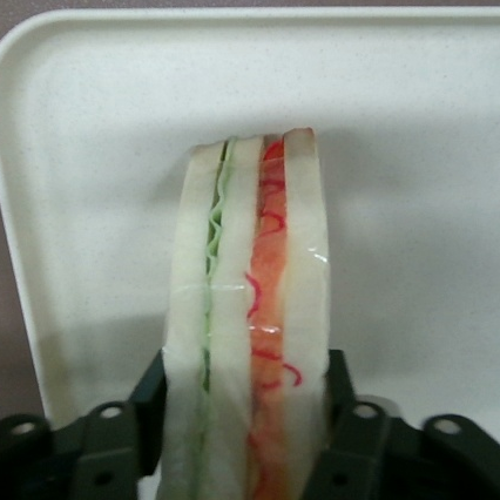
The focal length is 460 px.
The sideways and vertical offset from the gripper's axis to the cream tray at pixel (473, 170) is 88 mm to the right and 70 mm up.
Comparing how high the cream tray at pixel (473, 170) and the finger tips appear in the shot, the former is higher.
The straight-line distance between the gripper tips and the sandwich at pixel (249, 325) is 45 mm.
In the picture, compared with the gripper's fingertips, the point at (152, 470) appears lower.
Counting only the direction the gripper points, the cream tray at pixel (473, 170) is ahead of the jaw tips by 33 mm.
